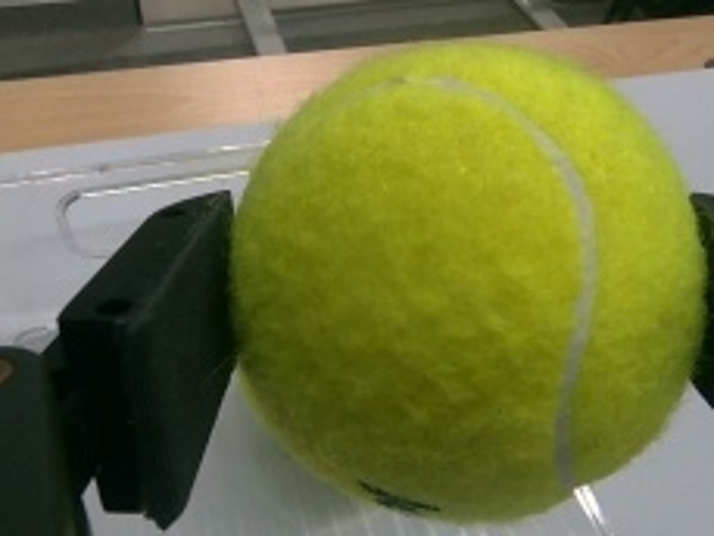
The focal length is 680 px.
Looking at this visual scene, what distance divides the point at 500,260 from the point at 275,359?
0.114 feet

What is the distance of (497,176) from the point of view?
0.08 metres

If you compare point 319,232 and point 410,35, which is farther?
point 410,35

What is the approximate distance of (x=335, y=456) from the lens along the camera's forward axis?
93mm

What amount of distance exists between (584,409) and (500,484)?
0.01 meters

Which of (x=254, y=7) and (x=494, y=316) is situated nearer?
(x=494, y=316)

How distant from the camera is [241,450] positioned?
248mm

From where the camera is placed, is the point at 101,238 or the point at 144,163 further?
the point at 101,238

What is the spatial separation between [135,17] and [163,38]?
0.10 metres

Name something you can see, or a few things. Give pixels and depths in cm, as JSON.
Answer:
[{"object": "tennis ball", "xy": [469, 278], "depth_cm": 7.9}]

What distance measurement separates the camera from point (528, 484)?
8.7cm

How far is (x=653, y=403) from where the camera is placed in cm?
8.6

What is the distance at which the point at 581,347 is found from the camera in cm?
8.0

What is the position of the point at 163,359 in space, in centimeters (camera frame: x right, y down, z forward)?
(-2.3, 1.1, 8.2)

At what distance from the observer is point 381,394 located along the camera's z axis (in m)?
0.09

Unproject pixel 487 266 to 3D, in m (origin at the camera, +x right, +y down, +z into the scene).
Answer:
(0.016, 0.000, 0.079)

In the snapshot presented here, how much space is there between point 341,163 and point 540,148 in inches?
0.98

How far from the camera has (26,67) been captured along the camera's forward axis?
62.30 inches
